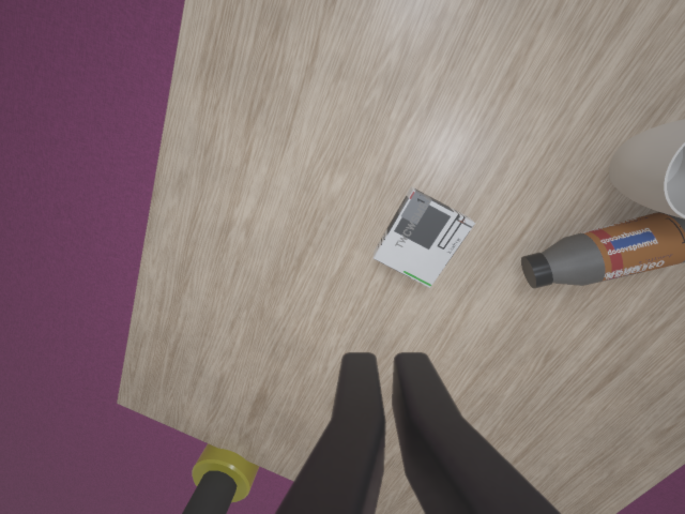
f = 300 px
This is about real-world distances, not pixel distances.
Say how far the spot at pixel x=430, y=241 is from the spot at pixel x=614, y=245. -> 0.138 m
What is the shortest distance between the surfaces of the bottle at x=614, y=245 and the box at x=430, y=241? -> 0.055 m
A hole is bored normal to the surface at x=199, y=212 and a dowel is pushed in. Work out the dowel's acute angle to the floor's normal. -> 0°
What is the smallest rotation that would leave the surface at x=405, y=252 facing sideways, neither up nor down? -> 90°
